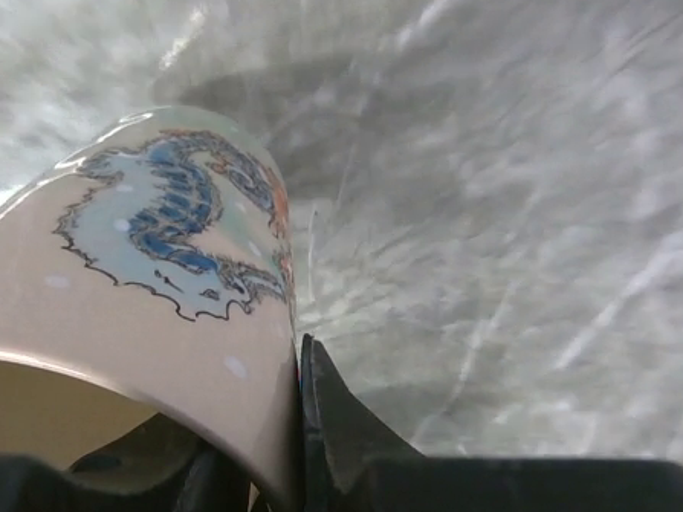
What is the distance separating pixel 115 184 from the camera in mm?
129

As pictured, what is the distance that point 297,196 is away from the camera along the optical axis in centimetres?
25.1

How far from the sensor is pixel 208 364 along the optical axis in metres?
0.097

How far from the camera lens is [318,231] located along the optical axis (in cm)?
25.9

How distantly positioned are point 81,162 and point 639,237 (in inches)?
8.93

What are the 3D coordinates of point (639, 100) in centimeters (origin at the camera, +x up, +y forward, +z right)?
(5.9, 23.6, 11.2)

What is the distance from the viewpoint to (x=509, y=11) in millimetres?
219

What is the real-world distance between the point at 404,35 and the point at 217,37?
0.222ft

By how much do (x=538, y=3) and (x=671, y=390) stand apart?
8.07 inches

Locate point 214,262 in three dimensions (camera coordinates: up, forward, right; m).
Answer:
(-0.001, 0.119, -0.026)

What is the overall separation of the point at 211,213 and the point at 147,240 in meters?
0.023

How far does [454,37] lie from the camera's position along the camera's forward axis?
223 millimetres

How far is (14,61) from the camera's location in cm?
21.9

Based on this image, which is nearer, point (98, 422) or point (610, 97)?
point (98, 422)

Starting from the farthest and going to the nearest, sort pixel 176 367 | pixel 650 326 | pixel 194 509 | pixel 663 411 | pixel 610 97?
pixel 663 411, pixel 650 326, pixel 610 97, pixel 176 367, pixel 194 509

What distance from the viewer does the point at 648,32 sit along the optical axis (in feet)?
0.737

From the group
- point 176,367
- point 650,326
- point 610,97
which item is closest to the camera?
point 176,367

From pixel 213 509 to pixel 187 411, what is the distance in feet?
0.052

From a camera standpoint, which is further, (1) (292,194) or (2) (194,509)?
(1) (292,194)

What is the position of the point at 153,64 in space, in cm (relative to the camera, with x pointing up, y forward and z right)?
(7.1, 22.2, -7.1)

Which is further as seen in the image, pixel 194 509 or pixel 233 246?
pixel 233 246

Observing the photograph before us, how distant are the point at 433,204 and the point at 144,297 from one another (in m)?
0.173

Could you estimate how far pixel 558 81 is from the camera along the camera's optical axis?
23.2 centimetres
